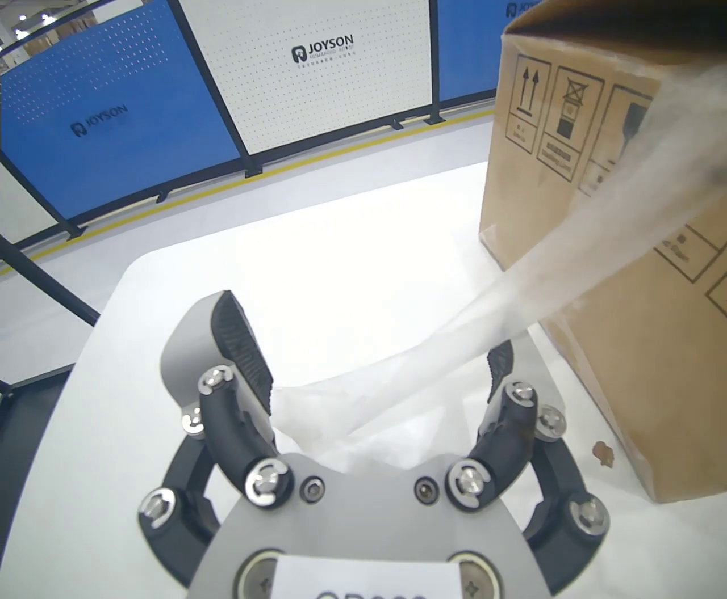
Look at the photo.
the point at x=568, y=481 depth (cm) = 7
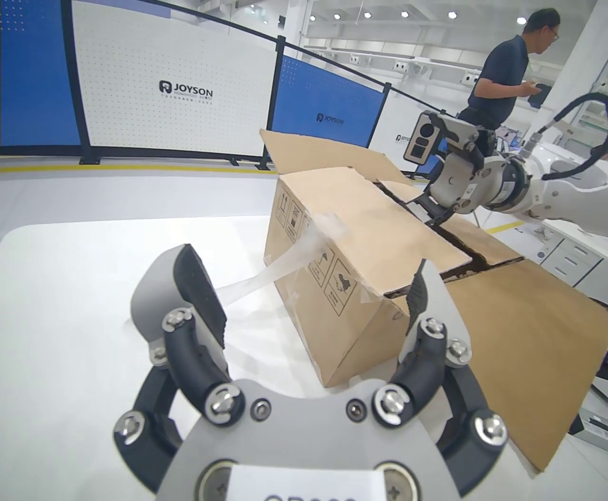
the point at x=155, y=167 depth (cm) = 192
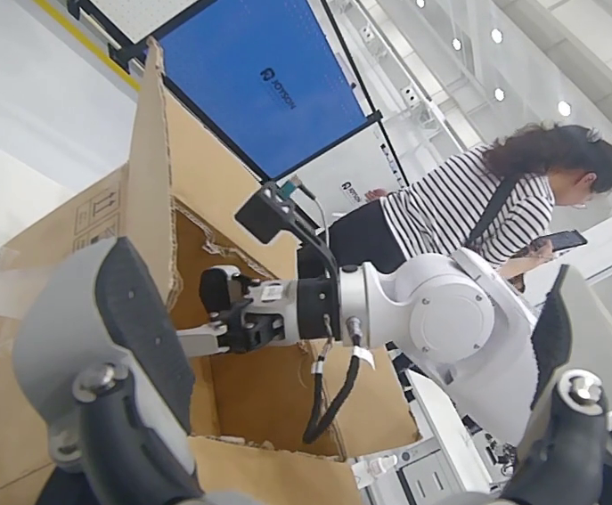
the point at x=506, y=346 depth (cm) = 35
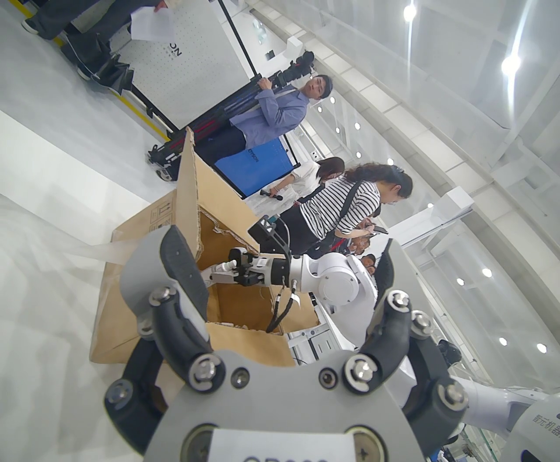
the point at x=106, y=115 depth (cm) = 150
